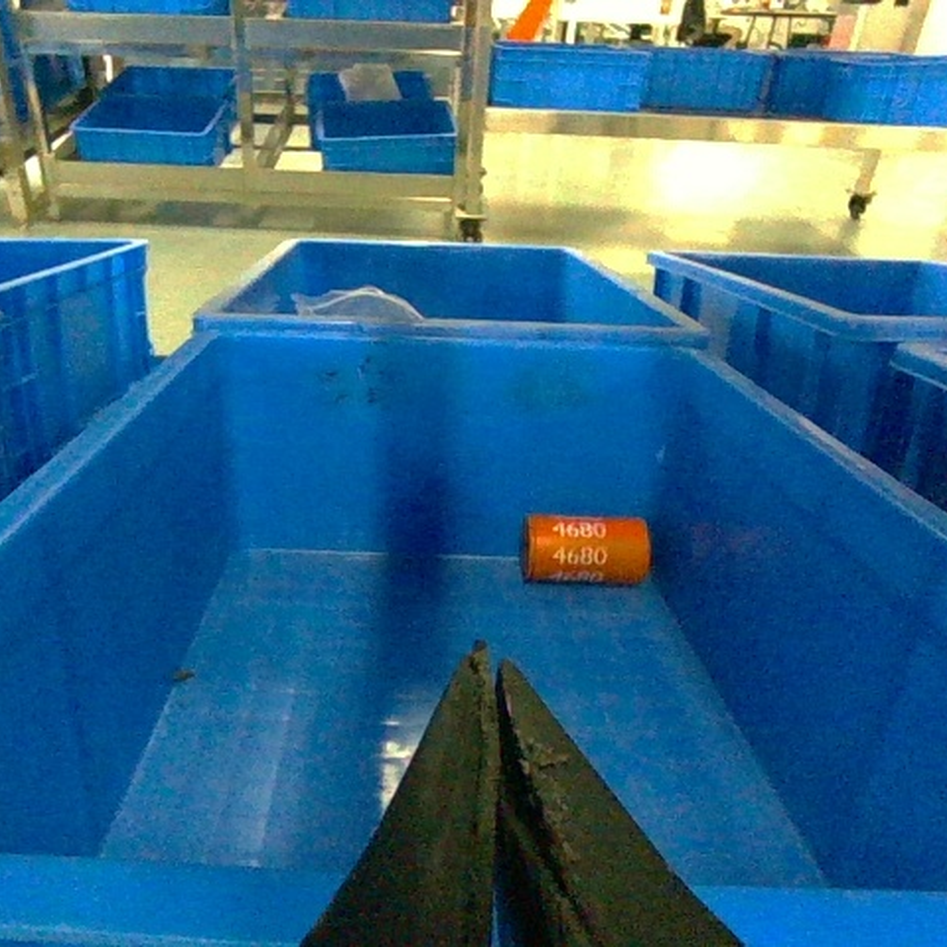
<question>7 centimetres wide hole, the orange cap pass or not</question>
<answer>Yes.</answer>
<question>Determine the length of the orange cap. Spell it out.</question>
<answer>Eight centimetres.</answer>
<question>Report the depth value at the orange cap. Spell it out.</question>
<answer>Fifty-two centimetres.</answer>
